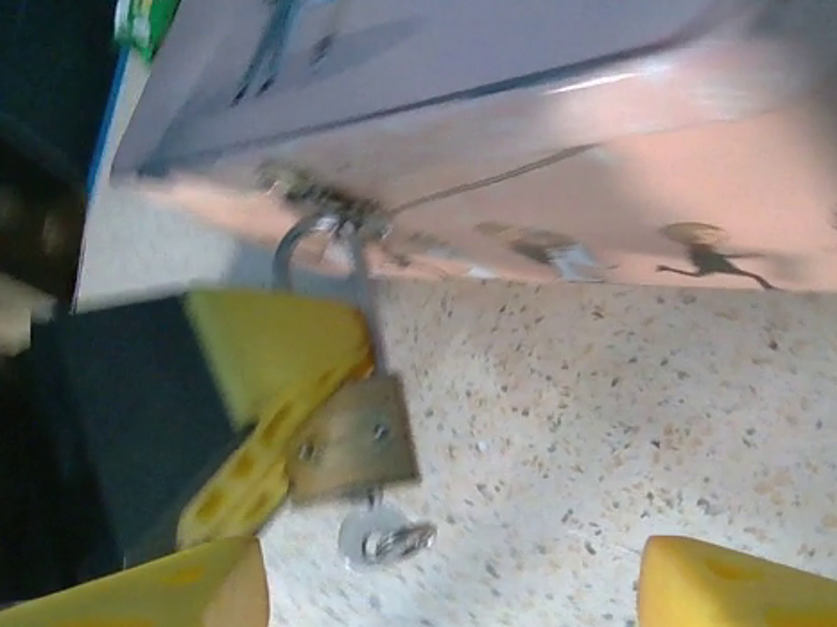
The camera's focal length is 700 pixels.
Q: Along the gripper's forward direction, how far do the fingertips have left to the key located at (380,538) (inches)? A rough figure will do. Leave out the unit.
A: 2
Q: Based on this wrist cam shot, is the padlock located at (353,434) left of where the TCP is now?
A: Yes.
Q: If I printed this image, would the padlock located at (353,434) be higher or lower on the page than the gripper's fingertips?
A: Higher.
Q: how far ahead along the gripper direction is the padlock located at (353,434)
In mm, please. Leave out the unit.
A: 61
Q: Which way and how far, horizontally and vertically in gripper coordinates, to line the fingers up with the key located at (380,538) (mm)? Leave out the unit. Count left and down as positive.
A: (15, 39)
